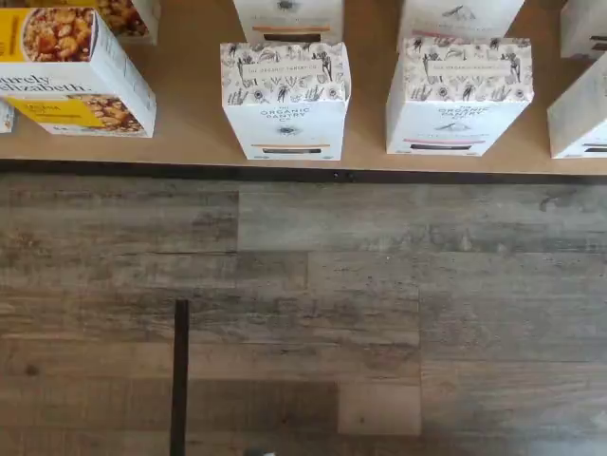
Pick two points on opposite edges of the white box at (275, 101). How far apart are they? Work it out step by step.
True size ≈ 12.0 cm
Edges: (223, 101), (348, 101)
Size in the image = 348 - 223 = 125 px
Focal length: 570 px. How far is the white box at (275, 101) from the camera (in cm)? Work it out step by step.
Distance = focal length × true size / size in the image = 570 × 12.0 / 125 = 54.7 cm
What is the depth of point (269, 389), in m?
0.75
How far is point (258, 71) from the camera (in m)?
0.55
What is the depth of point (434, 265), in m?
0.77
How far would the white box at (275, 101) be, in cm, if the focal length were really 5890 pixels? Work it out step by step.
Distance = focal length × true size / size in the image = 5890 × 12.0 / 125 = 565.4 cm
